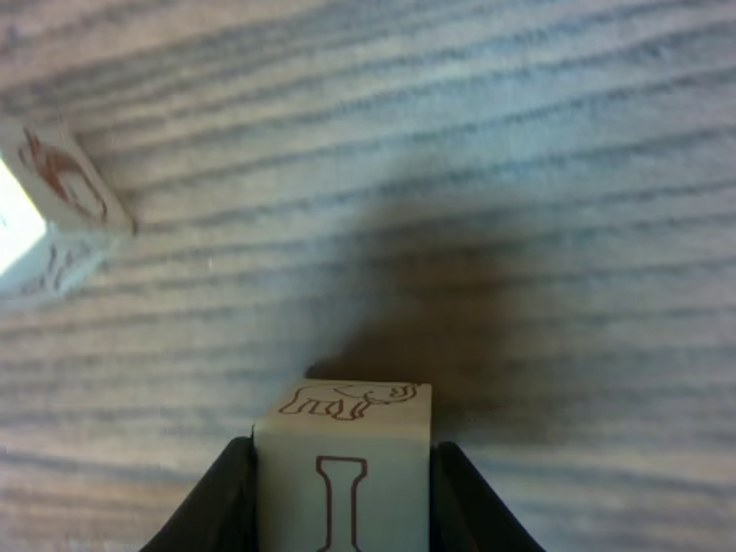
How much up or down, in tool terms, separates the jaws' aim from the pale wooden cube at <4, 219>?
Up: 0.041 metres.
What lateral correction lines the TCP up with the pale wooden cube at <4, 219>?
Left: 0.067 metres.
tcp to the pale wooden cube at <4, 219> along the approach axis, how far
Around 0.020 metres.
